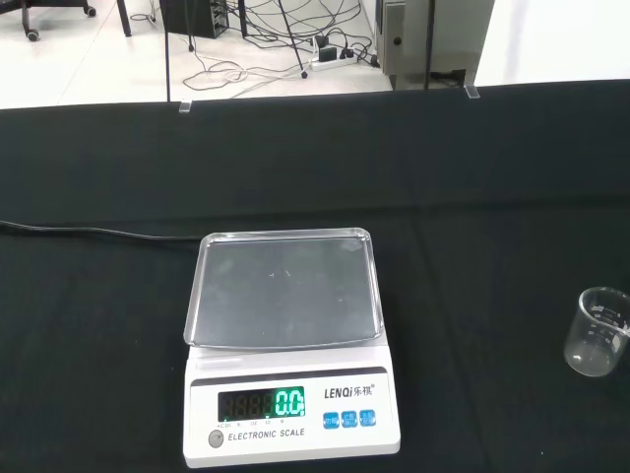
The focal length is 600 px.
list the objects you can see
An electronic scale, a clear glass beaker, a black cloth, and some cables and a power strip on the floor behind.
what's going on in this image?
A white electronic scale with a lit green display sits on a black-covered surface with a glass beaker off to the right, and cables are tangled on the floor in the background.
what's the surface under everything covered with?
black cloth
The scale at x=287, y=349 is how far from the camera? I need it in centimeters. Round it.
55
Judging from the image, how far is the scale at x=287, y=349 from pixel x=249, y=404? I need it in centimeters. Round it.
6
